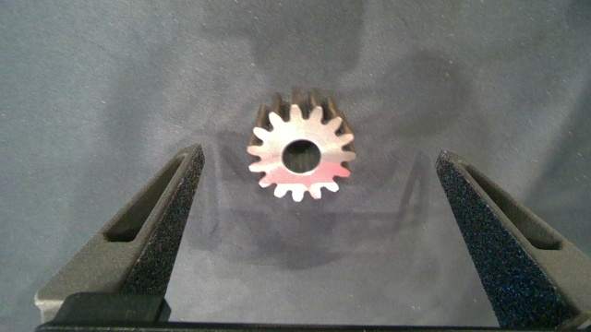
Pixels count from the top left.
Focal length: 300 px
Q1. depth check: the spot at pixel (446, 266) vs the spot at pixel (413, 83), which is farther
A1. The spot at pixel (446, 266).

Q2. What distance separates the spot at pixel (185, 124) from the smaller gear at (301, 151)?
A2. 54 millimeters.

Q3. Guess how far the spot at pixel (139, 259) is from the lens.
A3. 71 millimeters.

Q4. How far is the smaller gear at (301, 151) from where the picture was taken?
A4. 124 millimeters.

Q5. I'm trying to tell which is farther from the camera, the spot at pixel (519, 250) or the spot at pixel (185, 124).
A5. The spot at pixel (185, 124).

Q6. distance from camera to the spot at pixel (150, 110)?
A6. 129 millimeters.

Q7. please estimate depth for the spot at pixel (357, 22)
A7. 115 millimeters.

